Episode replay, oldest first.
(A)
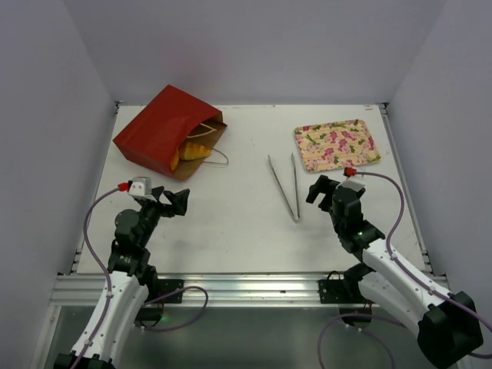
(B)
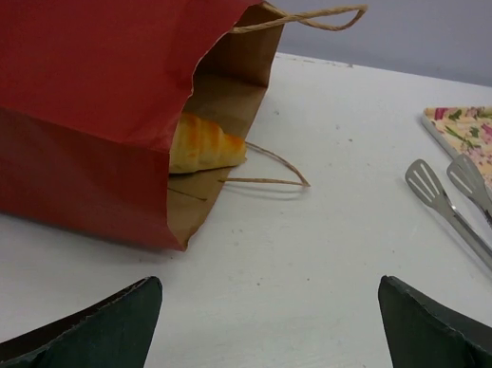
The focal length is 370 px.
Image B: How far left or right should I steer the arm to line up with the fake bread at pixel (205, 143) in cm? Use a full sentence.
The left/right displacement of the fake bread at pixel (205, 143) relative to the tool tip is 7.7 cm to the left.

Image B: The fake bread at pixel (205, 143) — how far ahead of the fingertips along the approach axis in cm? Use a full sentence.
The remaining forward travel before the fingers are even with the fake bread at pixel (205, 143) is 21.5 cm.

